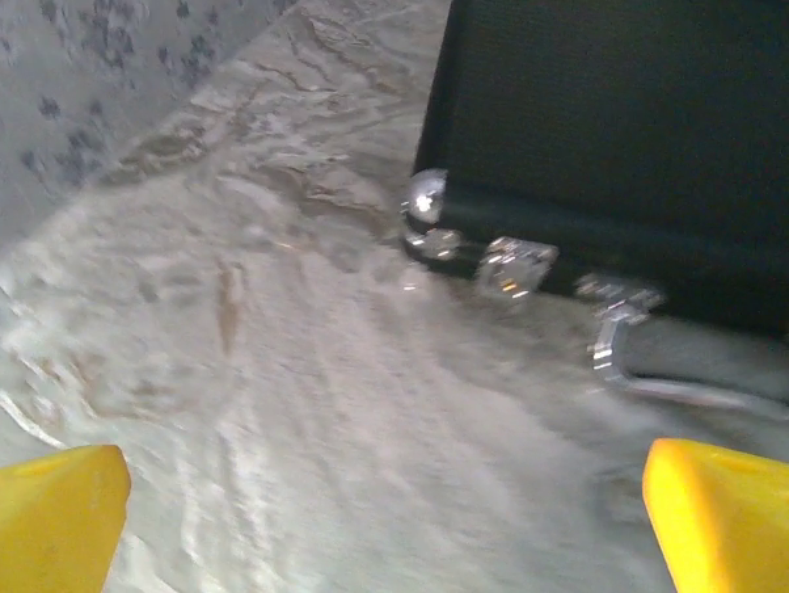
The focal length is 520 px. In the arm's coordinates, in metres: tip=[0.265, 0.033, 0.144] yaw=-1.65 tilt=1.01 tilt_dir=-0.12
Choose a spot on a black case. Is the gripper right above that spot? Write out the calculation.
Black case: at (607, 120)
Where the gripper would land: (360, 541)
Offset right in the image: about 0.105 m
Offset up in the image: about 0.164 m
Image right, in the arm's axes = (cos(yaw), sin(yaw)) = (cos(-1.65), sin(-1.65)) = (-0.079, -0.997)
Image up, in the arm's axes = (-sin(yaw), cos(yaw)) = (0.997, -0.079)
Move = offset right * image right + offset up * image up = 0.105 * (-0.079, -0.997) + 0.164 * (0.997, -0.079) = (0.155, -0.118) m
New position = tip + move = (0.265, 0.033) + (0.155, -0.118) = (0.420, -0.085) m
Distance to move = sqrt(0.155^2 + (-0.118)^2) = 0.195 m
Lined up (within 0.02 m)? 0.195 >= 0.02, so no
